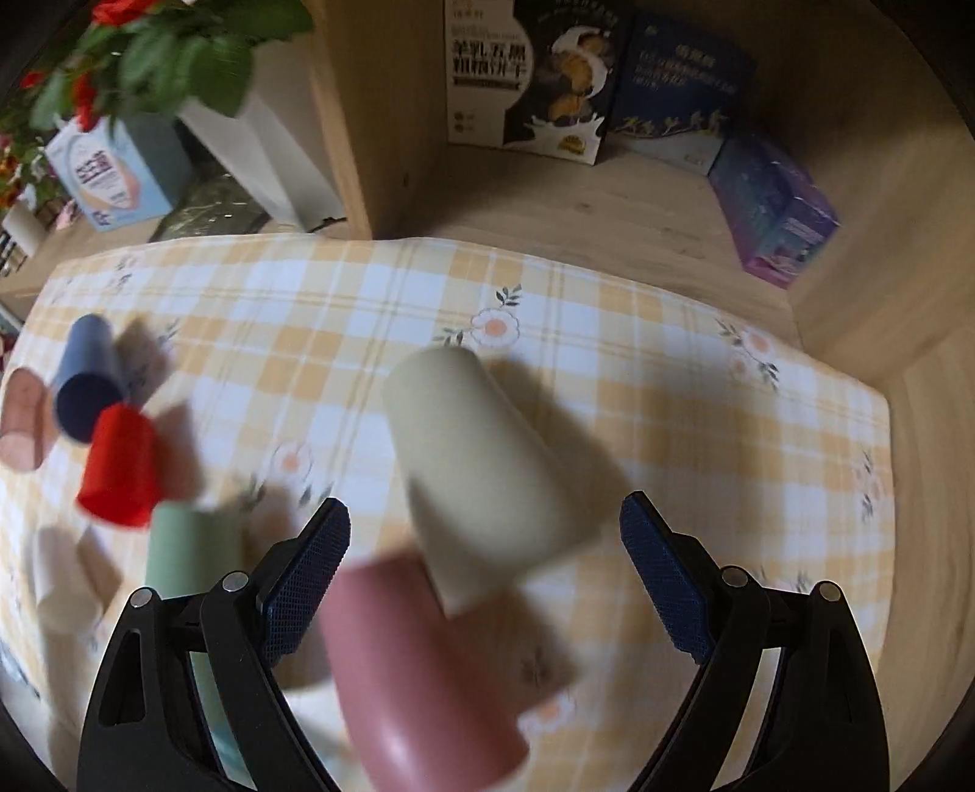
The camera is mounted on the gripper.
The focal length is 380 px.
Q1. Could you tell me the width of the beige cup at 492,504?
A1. The beige cup at 492,504: about 2.3in.

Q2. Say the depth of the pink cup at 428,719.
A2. Around 3.8in.

